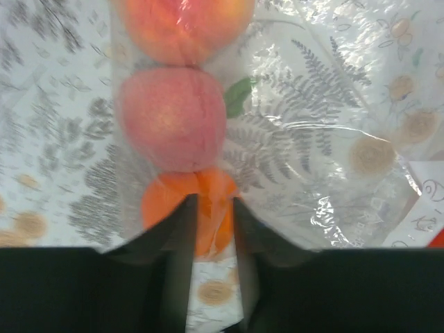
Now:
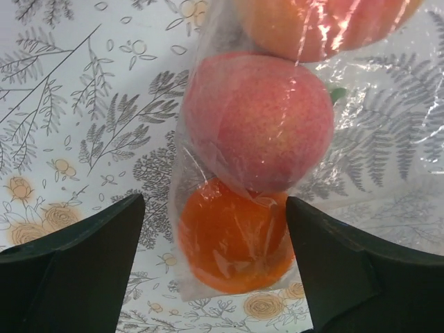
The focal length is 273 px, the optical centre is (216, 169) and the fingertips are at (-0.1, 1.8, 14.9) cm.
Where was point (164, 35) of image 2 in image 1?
[95, 71]
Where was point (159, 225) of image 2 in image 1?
[112, 225]
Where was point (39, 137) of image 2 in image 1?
[5, 157]
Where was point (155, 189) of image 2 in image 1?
[105, 194]
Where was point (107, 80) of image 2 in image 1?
[55, 109]
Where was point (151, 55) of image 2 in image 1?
[87, 87]
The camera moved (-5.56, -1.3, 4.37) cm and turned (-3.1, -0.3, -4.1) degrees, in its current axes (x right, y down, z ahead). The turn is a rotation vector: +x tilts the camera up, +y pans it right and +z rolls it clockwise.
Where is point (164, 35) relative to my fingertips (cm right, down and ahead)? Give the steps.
Same point in image 1: (95, 71)
Lens distortion: small
Corrected for the turn = (95, 71) rotated by (3.1, 0.3, 4.1) degrees = (102, 46)
Shift in x = 102 − 164 = -62 px
Pixels from centre = 102 − 216 = -114 px
Depth = (focal length × move right − pixels from centre × move ahead) ÷ shift = (273 × (-5.56) − (-114) × 4.37) ÷ (-62) = (-1517.88 − (-498.18)) ÷ (-62) = -1019.7 ÷ (-62) = 16.4 cm
Right of the camera = (x − centre x) × depth ÷ focal length = (164 − 216) × 16.4 ÷ 273 = -3.1 cm
Down from the camera = (y − centre y) × depth ÷ focal length = (35 − 169) × 16.4 ÷ 273 = -8.0 cm
From the fingertips = (right, down, depth) − fingertips = (-3.1, -8.0, 16.4) − (-0.1, 1.8, 14.9) = (-3.0, -9.8, 1.5) cm
Would the fingertips close on that exact spot? no
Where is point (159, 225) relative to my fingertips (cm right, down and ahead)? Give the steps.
Same point in image 1: (112, 225)
Lens distortion: small
Corrected for the turn = (112, 225) rotated by (3.1, 0.3, 4.1) degrees = (111, 202)
Shift in x = 111 − 159 = -48 px
Pixels from centre = 111 − 216 = -105 px
Depth = (focal length × move right − pixels from centre × move ahead) ÷ shift = (273 × (-5.56) − (-105) × 4.37) ÷ (-48) = (-1517.88 − (-458.85)) ÷ (-48) = -1059.03 ÷ (-48) = 22.1 cm
Right of the camera = (x − centre x) × depth ÷ focal length = (159 − 216) × 22.1 ÷ 273 = -4.6 cm
Down from the camera = (y − centre y) × depth ÷ focal length = (225 − 169) × 22.1 ÷ 273 = 4.5 cm
From the fingertips = (right, down, depth) − fingertips = (-4.6, 4.5, 22.1) − (-0.1, 1.8, 14.9) = (-4.5, 2.7, 7.2) cm
Would the fingertips close on that exact spot? no
